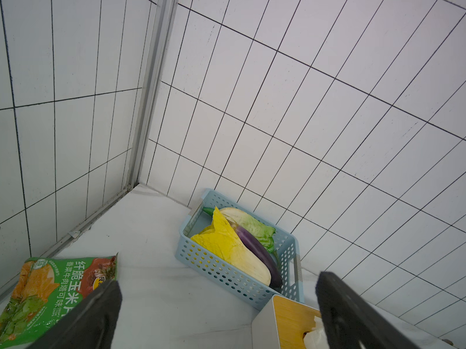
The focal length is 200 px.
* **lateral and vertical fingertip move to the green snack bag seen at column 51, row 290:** left: 240 millimetres, down: 196 millimetres
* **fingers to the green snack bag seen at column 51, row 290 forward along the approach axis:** 132 millimetres
